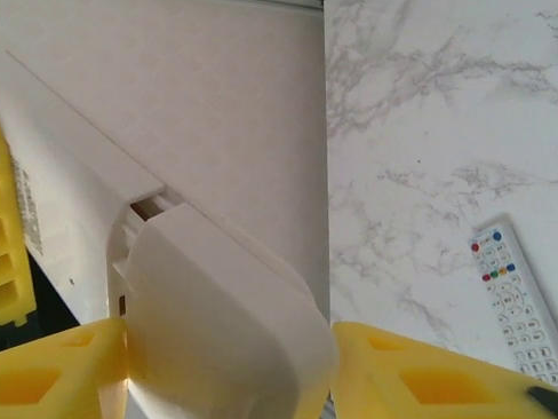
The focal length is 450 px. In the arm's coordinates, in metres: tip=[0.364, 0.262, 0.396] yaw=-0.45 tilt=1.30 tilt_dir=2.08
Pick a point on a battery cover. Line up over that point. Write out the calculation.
Battery cover: at (213, 313)
Spot straight below the gripper: right of the picture
Error right in the picture ≈ 0.027 m (measured parallel to the ground, though from here the point appears left of the landing spot)
Error up in the picture ≈ 0.010 m
Picture right, in the arm's axes = (cos(yaw), sin(yaw)) = (cos(-0.45), sin(-0.45)) = (0.900, -0.435)
Picture up, in the arm's axes = (-sin(yaw), cos(yaw)) = (0.435, 0.900)
Move = error right × picture right + error up × picture up = 0.027 × (0.900, -0.435) + 0.010 × (0.435, 0.900) = (0.029, -0.003) m
New position = tip + move = (0.364, 0.262) + (0.029, -0.003) = (0.393, 0.259) m
Length of the move = √(0.029² + (-0.003)²) = 0.029 m
Lined up already (within 0.02 m)? 0.029 ≥ 0.02, so no
